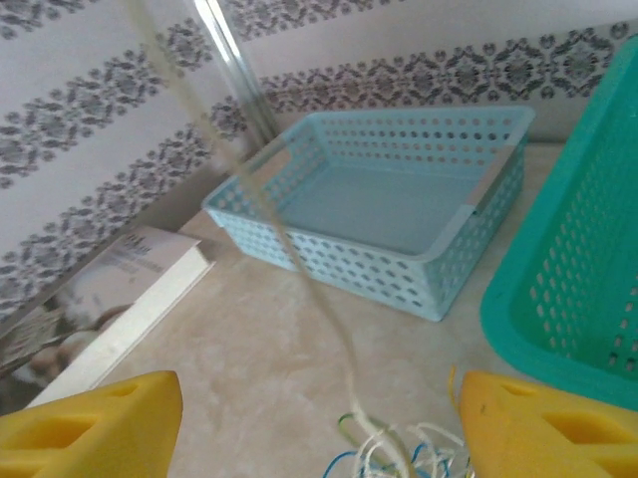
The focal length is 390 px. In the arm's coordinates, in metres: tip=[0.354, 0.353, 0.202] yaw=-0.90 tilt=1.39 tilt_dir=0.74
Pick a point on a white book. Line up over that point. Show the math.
White book: pixel (120, 309)
Going straight down, the gripper lands: below the image
Gap right in the image ~ -0.286 m
Gap up in the image ~ 0.244 m
Image right, in the arm's axes = (cos(yaw), sin(yaw)) = (cos(-0.90), sin(-0.90)) = (0.622, -0.783)
Image up, in the arm's axes = (-sin(yaw), cos(yaw)) = (0.783, 0.622)
Move = gap right * image right + gap up * image up = -0.286 * (0.622, -0.783) + 0.244 * (0.783, 0.622) = (0.013, 0.376) m
Goal = tip + move = (0.354, 0.353) + (0.013, 0.376) = (0.367, 0.729) m
Distance to move = sqrt(0.013**2 + 0.376**2) = 0.376 m
Lined up to begin with (within 0.02 m)? 0.376 >= 0.02, so no
